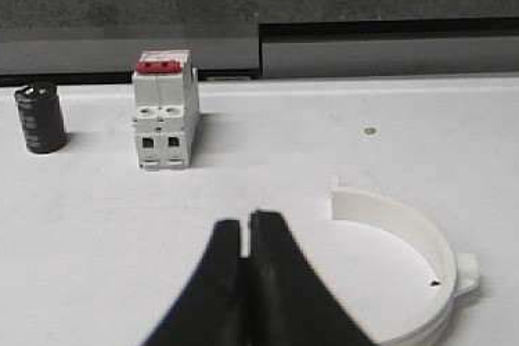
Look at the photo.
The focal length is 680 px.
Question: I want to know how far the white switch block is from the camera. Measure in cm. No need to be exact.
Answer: 46 centimetres

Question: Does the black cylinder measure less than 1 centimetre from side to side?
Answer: no

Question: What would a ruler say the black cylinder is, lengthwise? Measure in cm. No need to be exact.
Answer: 5 centimetres

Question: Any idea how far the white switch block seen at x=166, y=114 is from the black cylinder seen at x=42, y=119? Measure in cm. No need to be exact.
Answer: 10 centimetres

